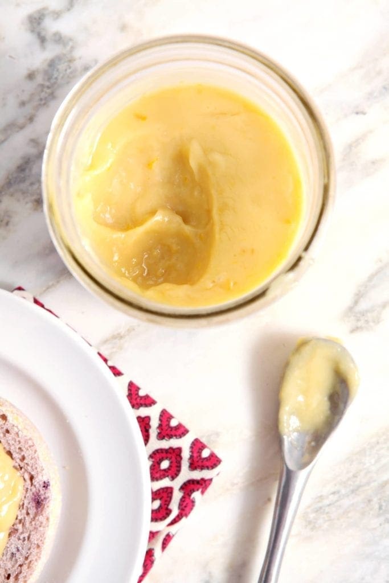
What's the depth to the yellow curd in jar @ (189, 196)?
Roughly 330 millimeters
Give the depth of the glass jar rim @ (212, 310) relative to the camera.
Roughly 319 millimeters
Which object, the point at (61, 202) or the point at (224, 421), has more distance to the camera?
The point at (224, 421)
The glass jar @ (170, 73) is how far from the camera?
Roughly 340 millimeters
The point at (192, 52) closer than 200 millimeters to the lens? (yes/no)
No
Estimate the true distance between the glass jar @ (170, 73) and the yellow curd in jar @ (189, 196).
Roughly 41 millimeters
